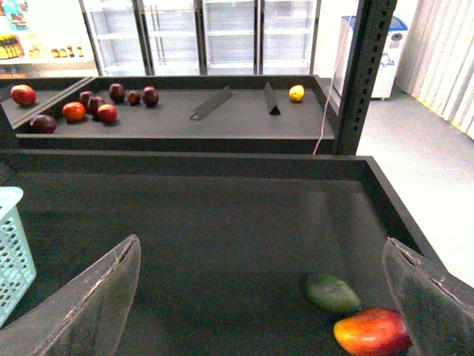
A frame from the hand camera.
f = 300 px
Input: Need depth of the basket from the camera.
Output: 50.2 centimetres
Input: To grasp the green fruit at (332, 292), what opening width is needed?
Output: 5.6 centimetres
